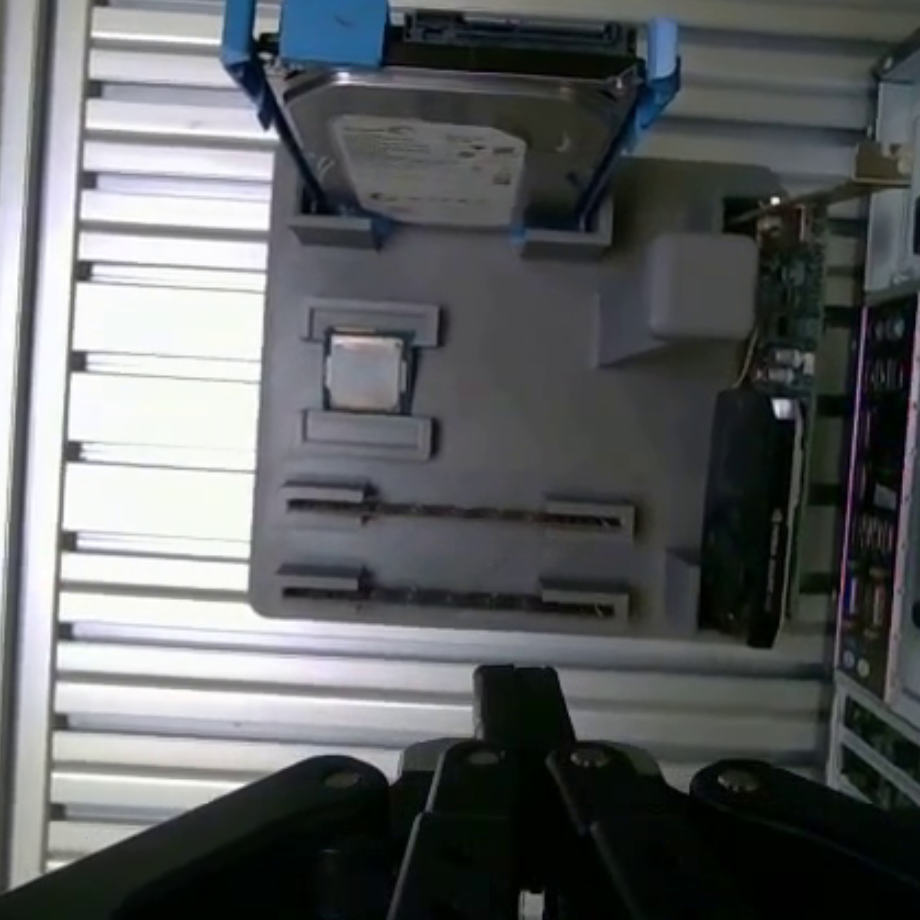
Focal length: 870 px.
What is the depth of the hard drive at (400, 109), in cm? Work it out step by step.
Real size ≈ 11.2 cm
Opposite edges: (249, 95), (640, 132)
Apparent size = √((640 - 249)² + (132 - 95)²) = 393 px
Depth = focal length × real size / apparent size = 870 × 11.2 / 393 = 24.8 cm
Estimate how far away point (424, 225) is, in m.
0.369
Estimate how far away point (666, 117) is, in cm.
37.9
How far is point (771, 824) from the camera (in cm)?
10.0
